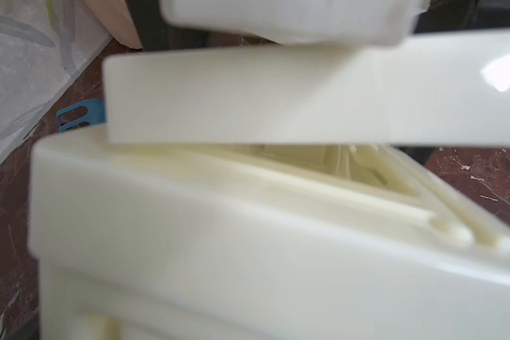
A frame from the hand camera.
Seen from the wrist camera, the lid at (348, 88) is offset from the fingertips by 0.019 metres right.
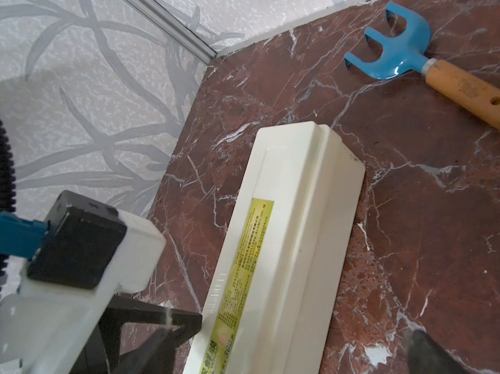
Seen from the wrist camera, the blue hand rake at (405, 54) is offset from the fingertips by 0.115 metres right.
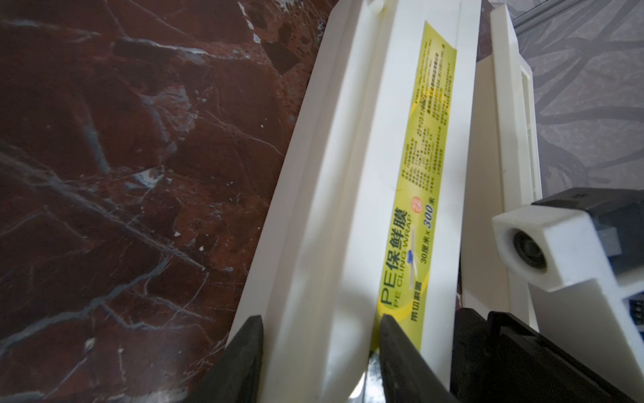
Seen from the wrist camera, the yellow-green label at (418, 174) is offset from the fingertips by 0.050 metres right.
